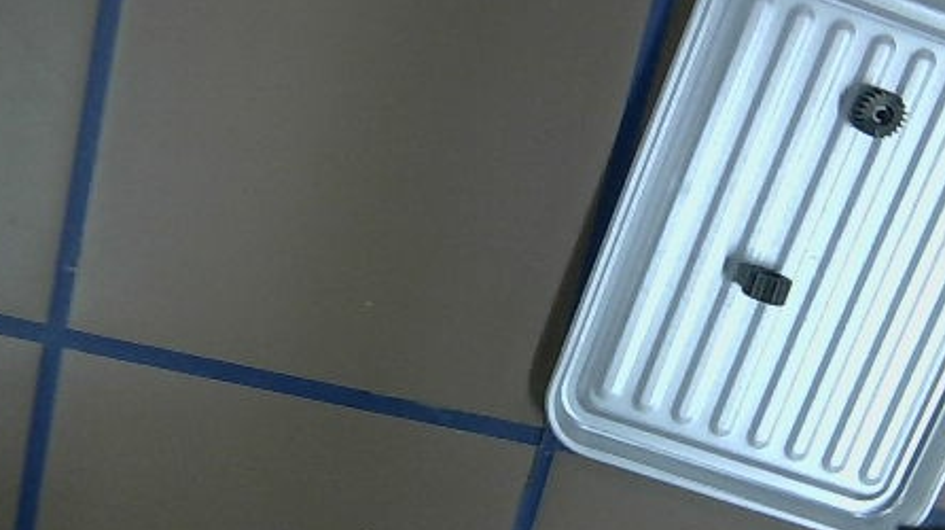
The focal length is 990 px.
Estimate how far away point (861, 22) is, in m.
0.44
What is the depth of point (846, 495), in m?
0.49
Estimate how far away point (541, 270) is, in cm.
46.7
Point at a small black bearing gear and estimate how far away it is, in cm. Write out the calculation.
Pixel: (880, 109)
Edges: (854, 100), (901, 123)
Apparent size = sqrt((901 - 854)^2 + (123 - 100)^2) = 52 px
True size ≈ 2.3 cm
Depth = focal length * true size / apparent size = 990 * 2.3 / 52 = 43.8 cm
